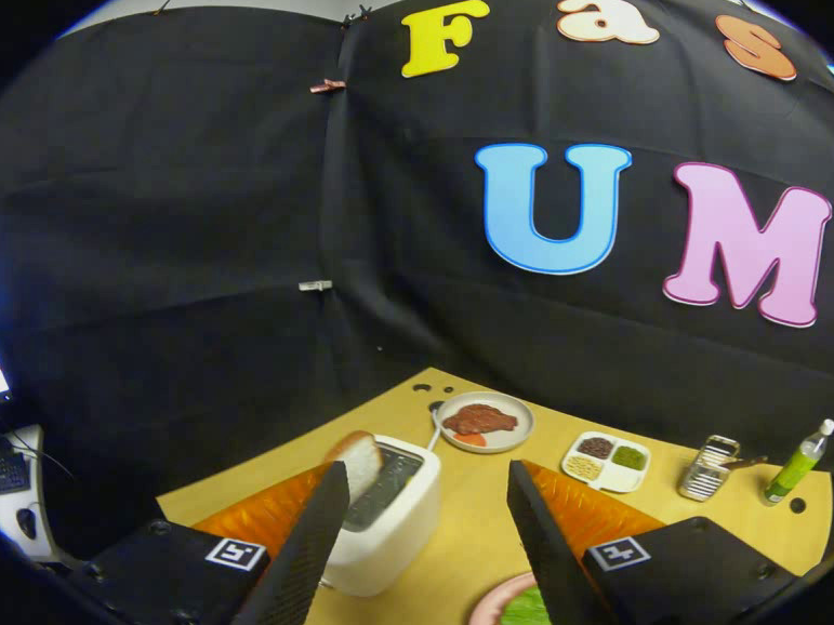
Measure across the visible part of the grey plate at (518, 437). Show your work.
True size ≈ 20.8 cm
Edges: (434, 422), (533, 422)
Size in the image = 533 - 434 = 99 px
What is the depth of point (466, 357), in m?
0.91
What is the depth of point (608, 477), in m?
0.51
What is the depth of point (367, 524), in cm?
28.0
